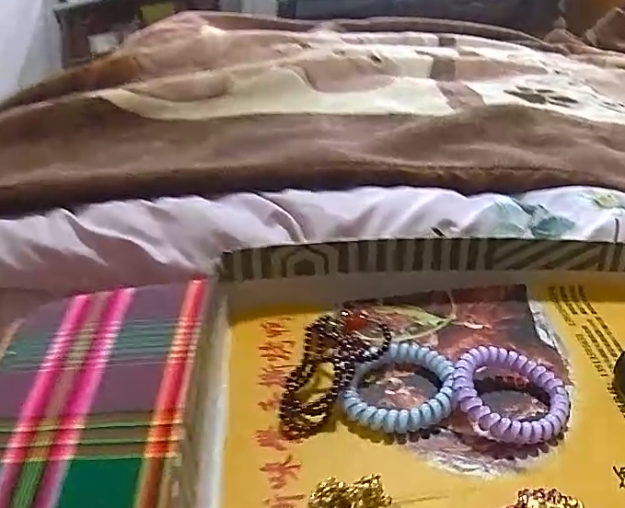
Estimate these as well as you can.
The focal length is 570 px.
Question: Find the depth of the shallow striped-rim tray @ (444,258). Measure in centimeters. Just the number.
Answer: 30.6

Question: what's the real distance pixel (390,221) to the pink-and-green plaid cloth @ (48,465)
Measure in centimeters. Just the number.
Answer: 36.9

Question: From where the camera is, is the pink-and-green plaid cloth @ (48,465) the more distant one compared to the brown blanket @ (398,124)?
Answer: Nope

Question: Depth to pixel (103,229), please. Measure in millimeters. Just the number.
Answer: 523

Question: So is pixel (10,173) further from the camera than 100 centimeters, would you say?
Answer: Nope

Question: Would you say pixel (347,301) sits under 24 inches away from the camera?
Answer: Yep

